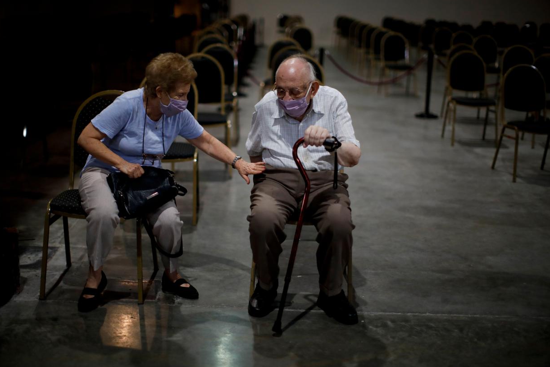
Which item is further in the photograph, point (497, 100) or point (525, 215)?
point (497, 100)

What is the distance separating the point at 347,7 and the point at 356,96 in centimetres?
931

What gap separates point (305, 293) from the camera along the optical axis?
276 cm

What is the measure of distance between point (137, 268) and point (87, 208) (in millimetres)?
531

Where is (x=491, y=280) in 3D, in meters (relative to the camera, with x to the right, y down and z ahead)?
(1.09, 0.49, 2.94)

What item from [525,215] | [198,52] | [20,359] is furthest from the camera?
[198,52]

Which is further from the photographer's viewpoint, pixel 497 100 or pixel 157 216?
pixel 497 100

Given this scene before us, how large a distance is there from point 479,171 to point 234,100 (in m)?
2.33

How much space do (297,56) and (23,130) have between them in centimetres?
295

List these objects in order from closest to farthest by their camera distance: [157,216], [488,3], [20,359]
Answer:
[20,359] < [157,216] < [488,3]

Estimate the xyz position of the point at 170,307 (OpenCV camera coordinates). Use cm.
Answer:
(-47, 55, 260)

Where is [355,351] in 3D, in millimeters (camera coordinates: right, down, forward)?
(314, 659, 2277)

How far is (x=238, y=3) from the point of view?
17.3 metres

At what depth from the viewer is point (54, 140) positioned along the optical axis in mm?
5618

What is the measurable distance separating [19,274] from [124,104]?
949 millimetres

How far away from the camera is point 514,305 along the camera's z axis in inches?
106

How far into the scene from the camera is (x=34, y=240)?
10.8 feet

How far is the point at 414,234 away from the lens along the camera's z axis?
3.53 metres

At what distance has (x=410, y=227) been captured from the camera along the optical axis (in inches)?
144

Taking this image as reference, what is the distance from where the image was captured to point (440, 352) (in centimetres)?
228

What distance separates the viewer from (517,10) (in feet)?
54.3

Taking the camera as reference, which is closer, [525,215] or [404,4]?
[525,215]

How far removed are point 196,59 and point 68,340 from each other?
3216mm
